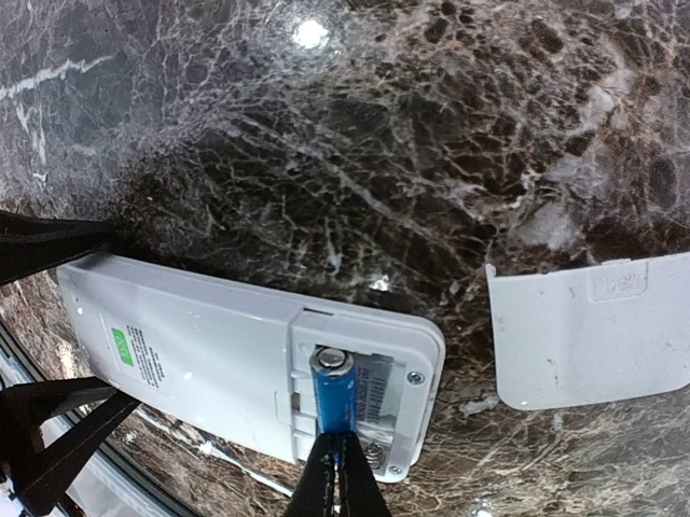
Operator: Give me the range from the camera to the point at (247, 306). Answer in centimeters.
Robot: Its depth is about 8.8 cm.
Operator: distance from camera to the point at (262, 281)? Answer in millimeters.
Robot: 102 mm, roughly.
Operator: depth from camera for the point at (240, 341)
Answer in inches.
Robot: Depth: 3.5 in.
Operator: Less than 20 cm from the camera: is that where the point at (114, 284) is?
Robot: Yep.
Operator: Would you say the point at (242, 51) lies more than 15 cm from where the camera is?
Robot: Nope.
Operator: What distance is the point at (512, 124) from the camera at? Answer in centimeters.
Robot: Roughly 6.5 cm from the viewpoint.
